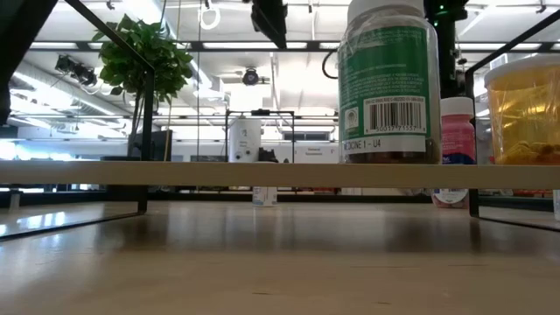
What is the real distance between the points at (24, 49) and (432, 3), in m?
0.655
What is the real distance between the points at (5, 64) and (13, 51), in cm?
2.1
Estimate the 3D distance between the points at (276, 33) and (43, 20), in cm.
33.4
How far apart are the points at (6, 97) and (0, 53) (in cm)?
5.7
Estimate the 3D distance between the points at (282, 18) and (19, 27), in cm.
35.3
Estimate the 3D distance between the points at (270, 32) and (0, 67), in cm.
37.3
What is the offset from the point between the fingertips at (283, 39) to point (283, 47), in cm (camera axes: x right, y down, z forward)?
-0.1, 0.3, 2.1
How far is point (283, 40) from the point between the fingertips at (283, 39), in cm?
2.4
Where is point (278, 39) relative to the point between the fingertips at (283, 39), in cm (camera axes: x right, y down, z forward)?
-0.8, -0.9, 2.3
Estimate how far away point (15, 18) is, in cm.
37.4
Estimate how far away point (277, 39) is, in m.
0.432
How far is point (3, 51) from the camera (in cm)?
37.9
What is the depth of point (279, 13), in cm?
38.0
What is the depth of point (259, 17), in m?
0.443
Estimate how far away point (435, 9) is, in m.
0.523
